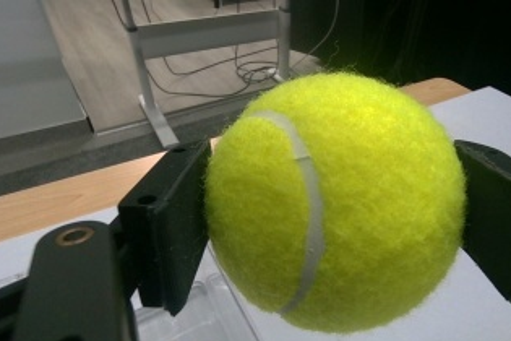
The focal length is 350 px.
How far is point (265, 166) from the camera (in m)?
0.08
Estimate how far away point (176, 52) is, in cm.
172.3
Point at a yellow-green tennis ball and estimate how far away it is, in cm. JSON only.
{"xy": [334, 184], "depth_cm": 8.1}
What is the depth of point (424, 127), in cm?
9.1
